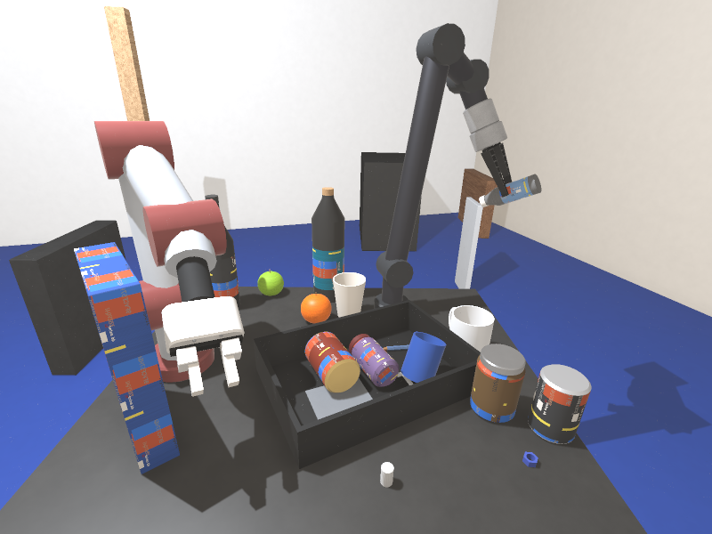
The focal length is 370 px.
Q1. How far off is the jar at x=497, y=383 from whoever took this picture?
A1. The depth is 24.3 inches.

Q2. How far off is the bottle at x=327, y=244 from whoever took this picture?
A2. About 38.2 inches.

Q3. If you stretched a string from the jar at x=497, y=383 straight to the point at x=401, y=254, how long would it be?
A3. They're about 15.4 inches apart.

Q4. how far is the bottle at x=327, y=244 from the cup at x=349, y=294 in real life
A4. Straight line: 5.9 inches.

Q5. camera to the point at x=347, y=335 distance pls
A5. 33.2 inches.

